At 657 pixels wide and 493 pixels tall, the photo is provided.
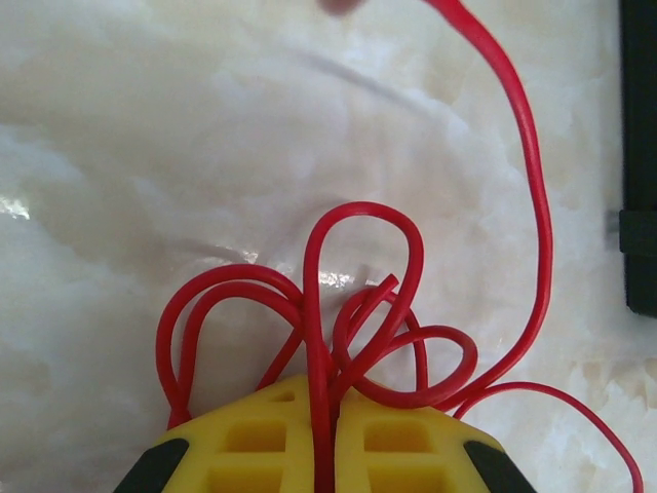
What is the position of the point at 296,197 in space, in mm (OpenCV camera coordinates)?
(-6, -12, 89)

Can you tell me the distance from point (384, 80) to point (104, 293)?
0.251 feet

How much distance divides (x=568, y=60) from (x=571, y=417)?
0.12 m

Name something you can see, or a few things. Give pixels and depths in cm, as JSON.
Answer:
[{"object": "tabletop", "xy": [154, 154], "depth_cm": 7.7}]

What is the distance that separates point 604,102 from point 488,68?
0.05 m

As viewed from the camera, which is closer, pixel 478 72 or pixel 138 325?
pixel 138 325

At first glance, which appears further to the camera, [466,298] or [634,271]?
[634,271]

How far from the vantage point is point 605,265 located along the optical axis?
13.5 cm

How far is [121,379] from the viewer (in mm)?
79

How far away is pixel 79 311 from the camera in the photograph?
0.245ft

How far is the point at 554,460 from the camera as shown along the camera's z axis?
135 mm

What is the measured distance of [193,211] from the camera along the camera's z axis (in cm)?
8.1

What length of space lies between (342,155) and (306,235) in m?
0.02

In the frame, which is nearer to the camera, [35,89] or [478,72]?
[35,89]

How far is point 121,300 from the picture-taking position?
77mm

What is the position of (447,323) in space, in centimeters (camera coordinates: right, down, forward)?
(3.4, 2.0, 11.0)

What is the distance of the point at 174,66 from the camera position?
0.253 ft

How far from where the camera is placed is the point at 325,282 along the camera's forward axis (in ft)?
0.31
